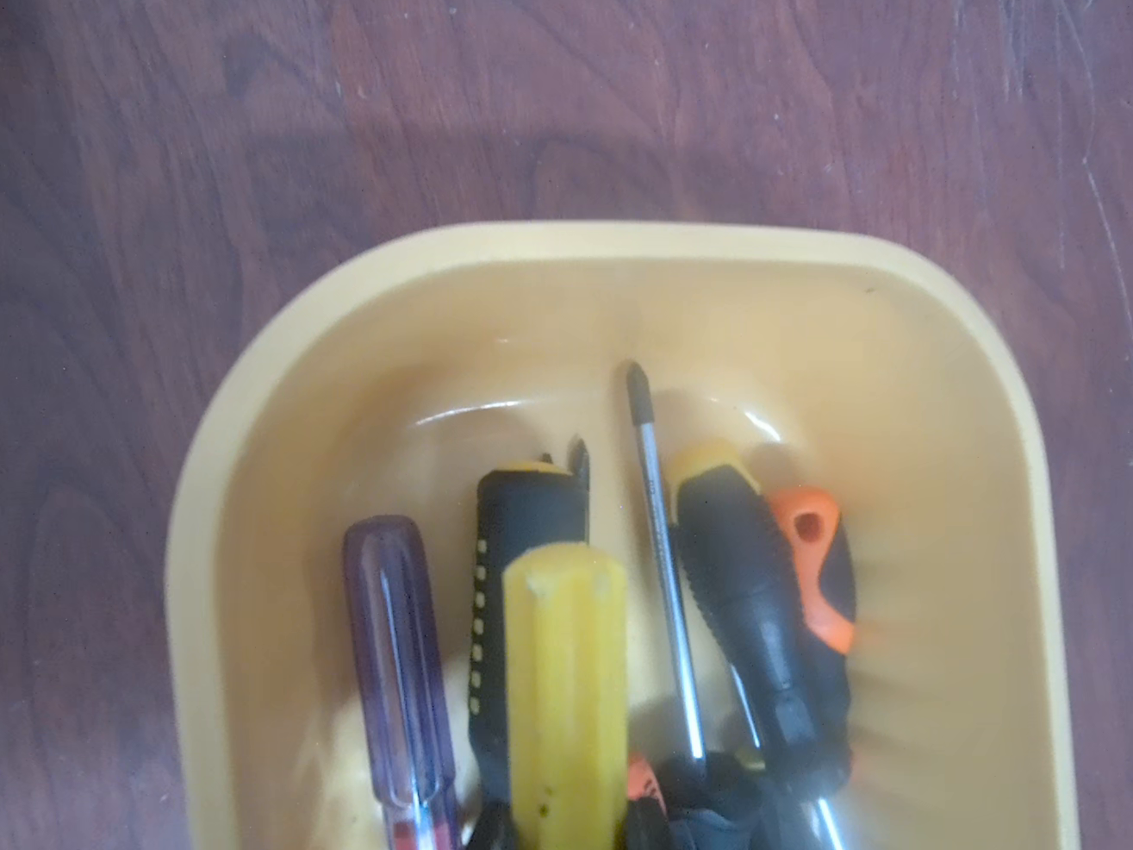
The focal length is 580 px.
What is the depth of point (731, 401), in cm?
16.9
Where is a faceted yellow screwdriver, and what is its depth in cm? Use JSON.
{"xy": [544, 701], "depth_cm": 7.0}
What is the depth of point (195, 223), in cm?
13.6
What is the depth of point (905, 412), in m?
0.143
